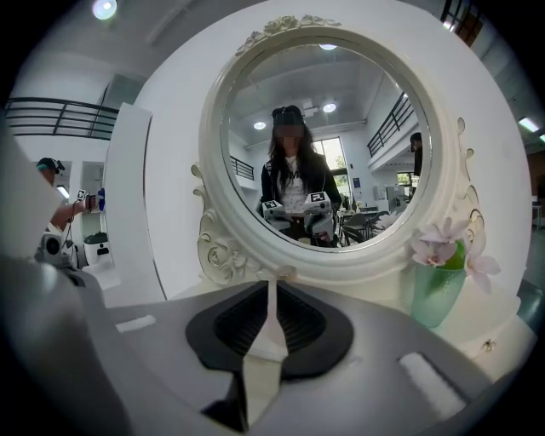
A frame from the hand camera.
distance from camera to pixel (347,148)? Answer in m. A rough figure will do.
Around 4.9 m

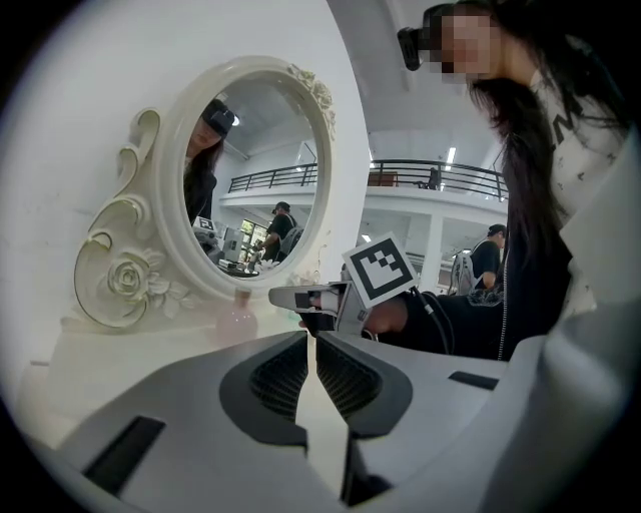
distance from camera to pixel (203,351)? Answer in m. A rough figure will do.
Around 0.2 m

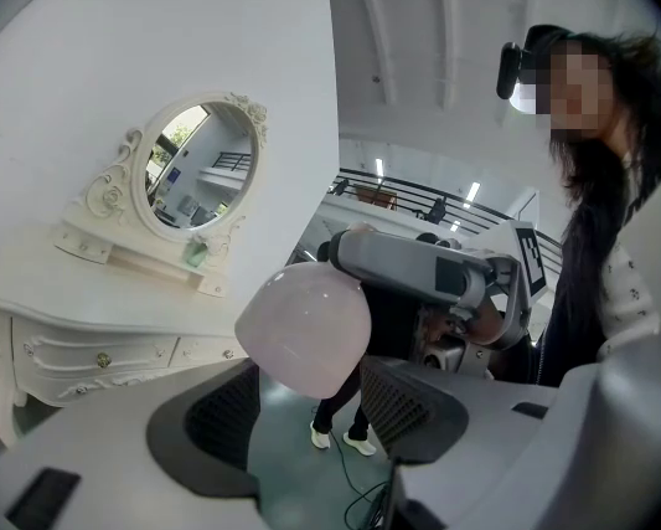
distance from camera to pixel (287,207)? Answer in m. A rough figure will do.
Around 1.1 m

